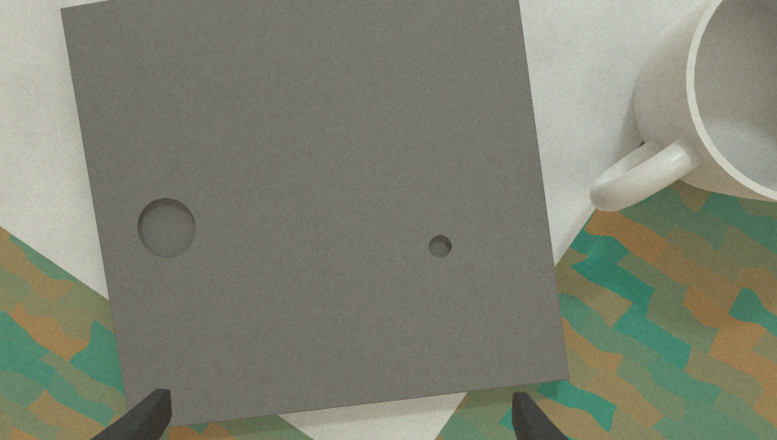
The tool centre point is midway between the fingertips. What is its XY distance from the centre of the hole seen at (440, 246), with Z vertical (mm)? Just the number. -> 22
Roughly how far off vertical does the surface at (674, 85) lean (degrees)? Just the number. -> 1
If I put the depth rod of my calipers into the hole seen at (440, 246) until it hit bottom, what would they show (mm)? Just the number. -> 4
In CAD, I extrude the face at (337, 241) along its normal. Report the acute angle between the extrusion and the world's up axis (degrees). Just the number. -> 0
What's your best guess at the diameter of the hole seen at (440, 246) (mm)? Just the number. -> 8
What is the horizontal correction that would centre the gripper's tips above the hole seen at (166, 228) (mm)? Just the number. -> 87
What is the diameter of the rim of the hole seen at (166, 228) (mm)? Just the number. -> 23
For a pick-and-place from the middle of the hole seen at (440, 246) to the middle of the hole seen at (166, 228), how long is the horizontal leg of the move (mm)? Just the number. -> 102
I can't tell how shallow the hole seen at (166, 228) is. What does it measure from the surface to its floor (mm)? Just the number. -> 4
